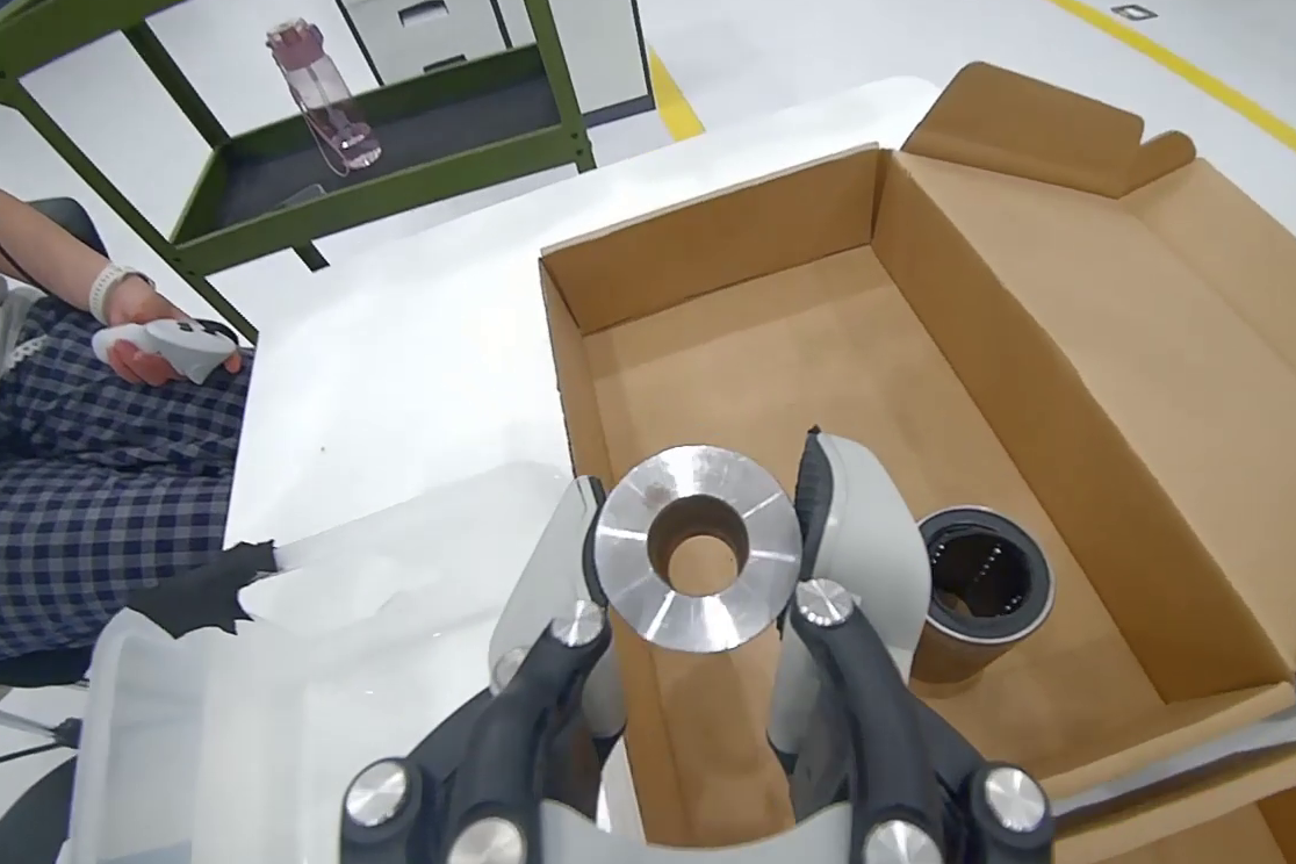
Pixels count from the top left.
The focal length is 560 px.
Prompt: is the grey steel cylinder at (747, 496) thinner than 2 in across
Answer in JSON.
Response: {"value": true}

Prompt: I want to know how far the grey steel cylinder at (747, 496) is from the camera. (Unit: inches) No need to be exact. Answer in JSON.
Response: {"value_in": 4}

